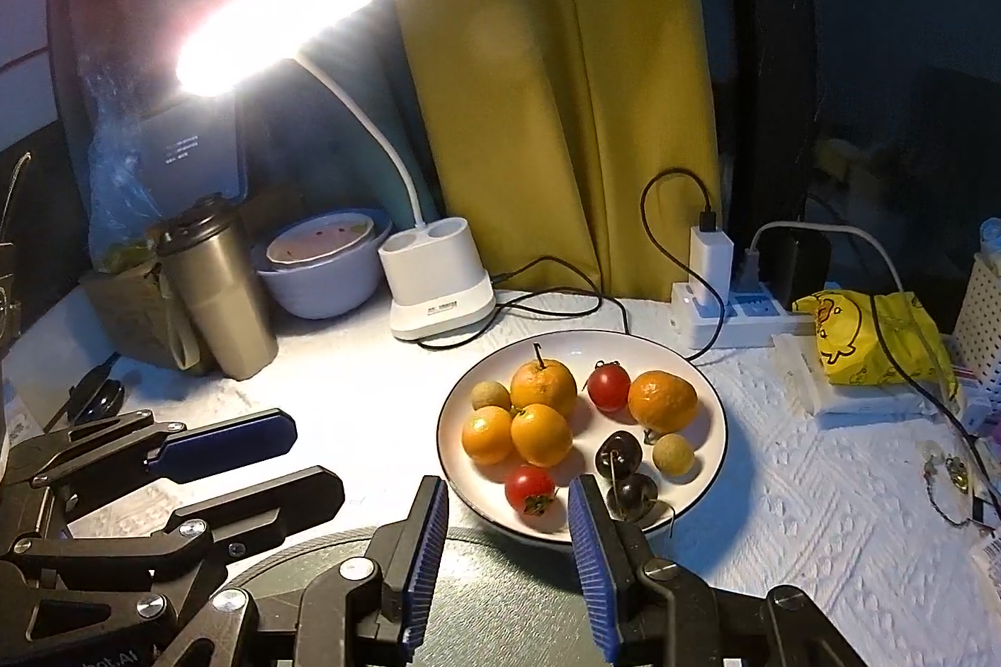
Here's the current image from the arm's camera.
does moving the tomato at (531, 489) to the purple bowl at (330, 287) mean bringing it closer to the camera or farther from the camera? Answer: farther
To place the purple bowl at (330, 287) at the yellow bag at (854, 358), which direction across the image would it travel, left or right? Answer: right
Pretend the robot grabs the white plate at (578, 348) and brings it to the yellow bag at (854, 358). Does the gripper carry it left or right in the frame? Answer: right
